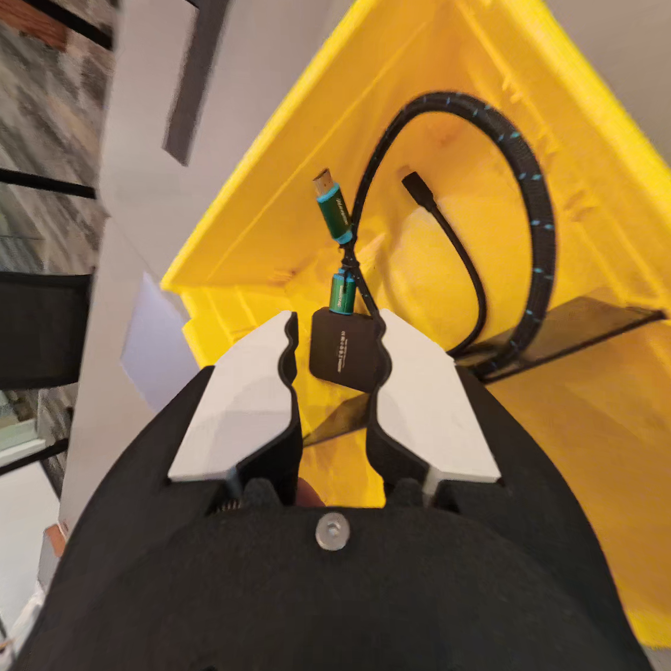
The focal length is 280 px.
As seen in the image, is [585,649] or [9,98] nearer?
[585,649]

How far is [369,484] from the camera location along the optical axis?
0.779 feet

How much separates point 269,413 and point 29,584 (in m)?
4.948

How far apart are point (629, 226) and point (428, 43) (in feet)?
0.359

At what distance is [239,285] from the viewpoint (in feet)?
0.767

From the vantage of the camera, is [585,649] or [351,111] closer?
[585,649]

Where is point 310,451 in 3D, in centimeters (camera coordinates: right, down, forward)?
(-1.9, 8.9, 21.5)

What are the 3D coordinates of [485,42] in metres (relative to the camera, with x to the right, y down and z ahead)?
(0.054, -0.105, 0.101)

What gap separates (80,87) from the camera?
1.665 metres

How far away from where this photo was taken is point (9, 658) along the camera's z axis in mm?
1080

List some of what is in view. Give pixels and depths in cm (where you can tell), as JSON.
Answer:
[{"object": "yellow bin", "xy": [482, 66], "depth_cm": 11.5}, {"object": "looped braided cable", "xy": [537, 203]}]

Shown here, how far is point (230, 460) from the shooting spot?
0.064 metres

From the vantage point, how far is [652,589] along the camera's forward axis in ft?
0.491

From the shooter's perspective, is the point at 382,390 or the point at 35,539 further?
the point at 35,539

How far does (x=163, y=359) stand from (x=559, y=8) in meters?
0.515

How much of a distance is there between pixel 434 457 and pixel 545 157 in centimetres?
12.0

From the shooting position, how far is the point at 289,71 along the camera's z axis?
0.750 ft

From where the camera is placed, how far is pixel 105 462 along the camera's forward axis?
2.122 ft
